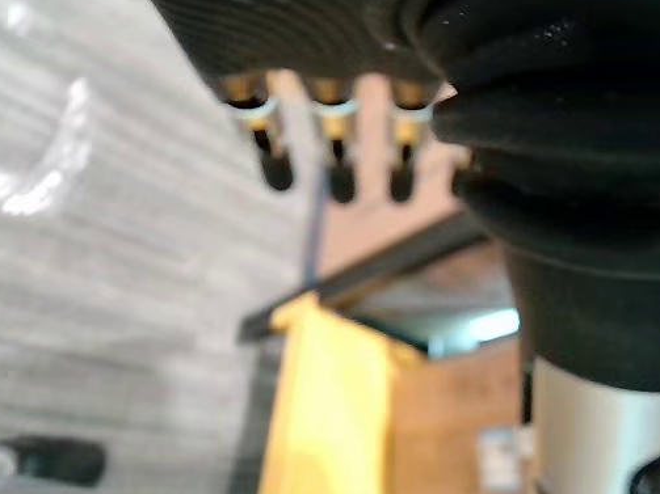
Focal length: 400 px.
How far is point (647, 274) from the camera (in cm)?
6.9
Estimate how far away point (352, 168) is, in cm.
15.2
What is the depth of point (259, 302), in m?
0.715
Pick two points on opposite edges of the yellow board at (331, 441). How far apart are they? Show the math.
Actual span ≈ 16.2 cm
Edge pixels: (268, 435), (388, 448)
Span in pixels = √((388 − 268)² + (448 − 435)²) = 121 px
